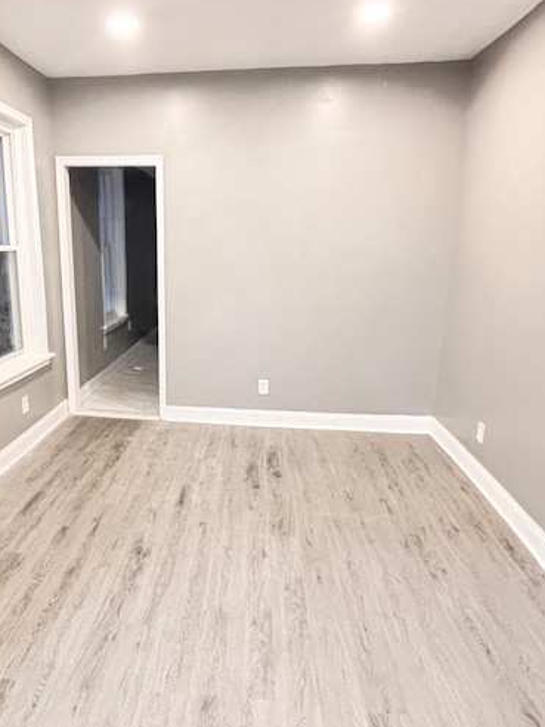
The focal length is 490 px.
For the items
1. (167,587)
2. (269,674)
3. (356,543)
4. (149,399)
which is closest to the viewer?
(269,674)

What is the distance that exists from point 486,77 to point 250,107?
1451mm

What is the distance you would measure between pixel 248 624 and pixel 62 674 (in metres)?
0.68

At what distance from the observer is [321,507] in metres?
2.77

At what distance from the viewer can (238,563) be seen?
7.35 ft

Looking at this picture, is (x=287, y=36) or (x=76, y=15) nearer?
(x=76, y=15)

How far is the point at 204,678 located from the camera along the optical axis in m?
1.64

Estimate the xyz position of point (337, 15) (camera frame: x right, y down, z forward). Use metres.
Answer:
(0.31, -1.79, 2.56)

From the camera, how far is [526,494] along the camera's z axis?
263 centimetres

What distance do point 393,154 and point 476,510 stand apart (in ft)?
7.61

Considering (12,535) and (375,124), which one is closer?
(12,535)

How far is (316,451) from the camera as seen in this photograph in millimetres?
3488

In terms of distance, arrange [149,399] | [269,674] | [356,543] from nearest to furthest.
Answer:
1. [269,674]
2. [356,543]
3. [149,399]

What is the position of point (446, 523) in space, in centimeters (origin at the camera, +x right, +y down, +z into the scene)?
(86, 82, 271)

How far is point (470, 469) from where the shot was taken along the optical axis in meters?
3.23

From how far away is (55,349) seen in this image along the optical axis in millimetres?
3544

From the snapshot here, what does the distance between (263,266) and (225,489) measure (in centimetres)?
164

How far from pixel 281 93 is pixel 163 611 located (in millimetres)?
3216

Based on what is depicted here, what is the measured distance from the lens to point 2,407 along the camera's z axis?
282 centimetres

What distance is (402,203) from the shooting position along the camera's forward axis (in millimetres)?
3550

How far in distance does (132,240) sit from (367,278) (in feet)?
11.3

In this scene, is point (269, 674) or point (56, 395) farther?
point (56, 395)

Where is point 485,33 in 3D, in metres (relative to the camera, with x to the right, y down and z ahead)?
(1.15, -1.84, 2.90)
